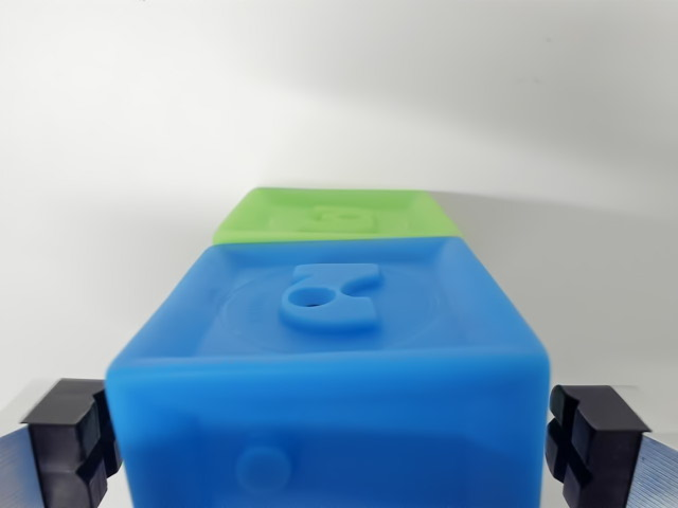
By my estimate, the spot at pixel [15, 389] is 7.2 inches from the camera.
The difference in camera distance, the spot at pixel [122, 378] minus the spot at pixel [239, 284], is -1.1 inches.
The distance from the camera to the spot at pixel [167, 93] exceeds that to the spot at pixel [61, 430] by 2.6 inches.
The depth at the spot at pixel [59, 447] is 3.5 inches.
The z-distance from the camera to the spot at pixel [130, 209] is 6.4 inches.
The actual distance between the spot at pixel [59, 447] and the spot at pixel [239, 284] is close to 1.5 inches.
